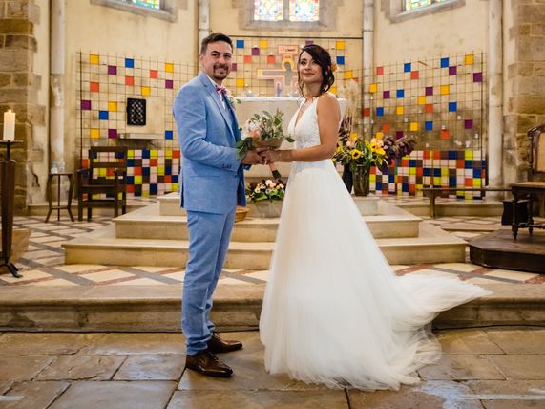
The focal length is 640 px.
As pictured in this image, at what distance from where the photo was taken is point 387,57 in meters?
10.4

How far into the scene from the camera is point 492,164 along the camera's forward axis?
883 cm

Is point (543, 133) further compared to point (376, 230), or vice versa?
point (543, 133)

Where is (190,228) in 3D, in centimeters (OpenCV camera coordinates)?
(-36, 11, 277)

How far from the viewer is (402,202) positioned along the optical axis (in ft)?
28.4

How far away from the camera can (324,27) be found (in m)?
10.7

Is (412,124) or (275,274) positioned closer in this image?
(275,274)

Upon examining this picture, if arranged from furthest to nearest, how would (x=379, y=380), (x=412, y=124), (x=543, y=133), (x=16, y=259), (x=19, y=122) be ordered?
(x=412, y=124), (x=19, y=122), (x=543, y=133), (x=16, y=259), (x=379, y=380)

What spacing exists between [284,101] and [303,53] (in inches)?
152

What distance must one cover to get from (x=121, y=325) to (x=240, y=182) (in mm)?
1176

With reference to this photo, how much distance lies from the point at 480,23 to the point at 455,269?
5580 mm

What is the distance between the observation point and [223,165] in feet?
8.83

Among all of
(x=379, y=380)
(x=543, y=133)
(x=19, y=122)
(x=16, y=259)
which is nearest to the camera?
(x=379, y=380)

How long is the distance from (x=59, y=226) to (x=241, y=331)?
4289mm

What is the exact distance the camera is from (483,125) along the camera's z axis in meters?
9.11

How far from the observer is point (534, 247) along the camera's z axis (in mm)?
4757

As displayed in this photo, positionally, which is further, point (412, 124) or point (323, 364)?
point (412, 124)

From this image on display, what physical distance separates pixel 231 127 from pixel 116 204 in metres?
4.89

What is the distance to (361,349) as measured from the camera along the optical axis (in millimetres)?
2701

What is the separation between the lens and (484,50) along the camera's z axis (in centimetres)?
908

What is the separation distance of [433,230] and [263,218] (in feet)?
5.03

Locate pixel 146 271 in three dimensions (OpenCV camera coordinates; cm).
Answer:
(-91, 49, 464)

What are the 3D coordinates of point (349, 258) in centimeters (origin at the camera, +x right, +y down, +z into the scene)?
(35, 24, 289)
